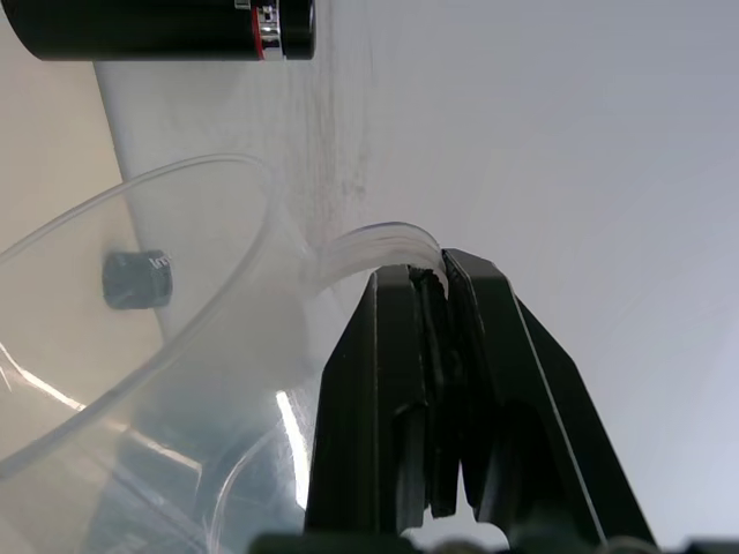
[request] Which one's nearer, pixel (605,447) or pixel (370,152)?
[reply] Pixel (605,447), it seems.
[request] Who's closer to the camera, pixel (306,94) or pixel (447,260)?
[reply] It's pixel (447,260).
[request] So how far away from us is pixel (478,323) in this picture?
[reply] Maybe 6.7 cm.
[request] Tell me how far into the scene pixel (330,366) sits, measured from the camera.
[reply] Somewhere near 6.8 cm.
